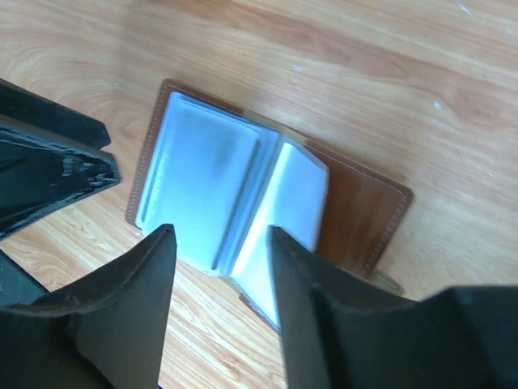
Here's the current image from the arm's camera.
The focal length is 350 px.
The brown card holder at pixel <369, 200> is positioned to the gripper's right.
The range from the camera to the brown card holder at pixel <369, 200> is 17.7 centimetres.
